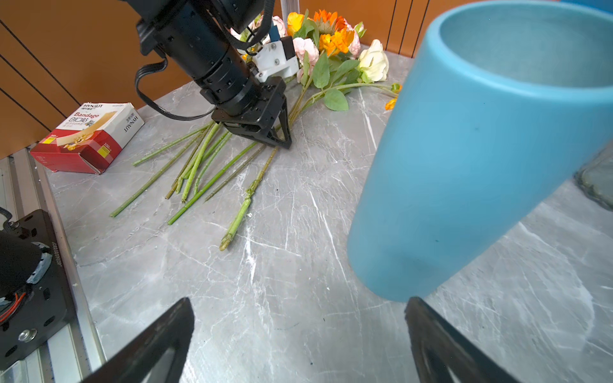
**Question:** Relative to the gripper, is the blue vase near (480, 149) on the left? (yes/no)
**Answer:** No.

**Question:** how far ahead of the gripper tips is the blue vase near (480, 149) along its axis
Give it in centimetres.
**Answer:** 1.3 cm.

**Question:** As the gripper's camera sees it, which way, up or down, to aim at the blue vase near (480, 149)?
**Answer:** Up.

